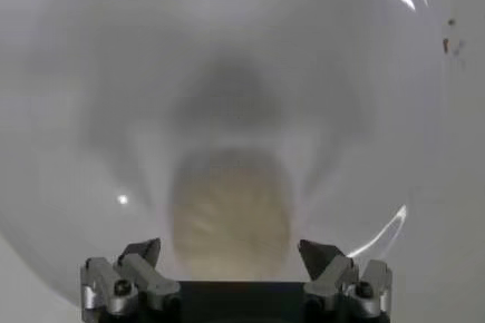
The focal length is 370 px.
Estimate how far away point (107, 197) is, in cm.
25.5
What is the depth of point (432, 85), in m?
0.263
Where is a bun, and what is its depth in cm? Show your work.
Location: (230, 215)
Edge pixels: (172, 215), (290, 215)
Span in pixels = 290 − 172 = 118 px
Actual span ≈ 8.7 cm
Distance = focal length × actual span ÷ span in pixels = 370 × 8.7 ÷ 118 = 27.3 cm
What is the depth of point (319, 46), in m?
0.260
